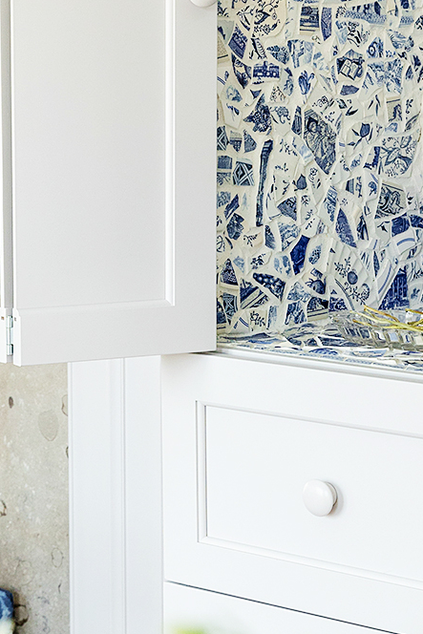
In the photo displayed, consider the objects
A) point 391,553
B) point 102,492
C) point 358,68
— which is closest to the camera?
point 391,553

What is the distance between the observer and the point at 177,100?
63.4 inches

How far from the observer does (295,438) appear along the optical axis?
1574 millimetres

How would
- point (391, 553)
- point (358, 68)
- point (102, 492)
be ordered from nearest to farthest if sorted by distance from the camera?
1. point (391, 553)
2. point (358, 68)
3. point (102, 492)

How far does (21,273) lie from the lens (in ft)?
5.05

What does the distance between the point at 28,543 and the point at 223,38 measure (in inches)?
53.0

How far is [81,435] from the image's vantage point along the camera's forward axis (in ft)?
8.72

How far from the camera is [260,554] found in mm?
1618

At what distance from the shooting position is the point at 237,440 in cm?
163

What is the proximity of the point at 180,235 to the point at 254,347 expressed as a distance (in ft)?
0.44

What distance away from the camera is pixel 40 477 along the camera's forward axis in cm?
275

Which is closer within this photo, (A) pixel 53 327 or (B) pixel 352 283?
(A) pixel 53 327

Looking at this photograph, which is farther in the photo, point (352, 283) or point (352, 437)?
point (352, 283)

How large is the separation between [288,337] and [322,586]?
276 mm

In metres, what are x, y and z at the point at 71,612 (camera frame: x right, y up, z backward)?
(-0.24, -0.50, -2.71)

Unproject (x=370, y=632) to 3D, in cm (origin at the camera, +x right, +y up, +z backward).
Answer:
(15, -30, -151)

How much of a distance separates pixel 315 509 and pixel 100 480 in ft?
3.70

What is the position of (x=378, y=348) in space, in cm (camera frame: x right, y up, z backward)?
(17, -3, -160)

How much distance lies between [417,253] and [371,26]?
280mm

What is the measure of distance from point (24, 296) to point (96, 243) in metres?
0.10

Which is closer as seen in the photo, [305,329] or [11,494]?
[305,329]

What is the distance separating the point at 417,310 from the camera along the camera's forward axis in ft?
5.91

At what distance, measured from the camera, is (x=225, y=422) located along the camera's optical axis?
5.39 ft
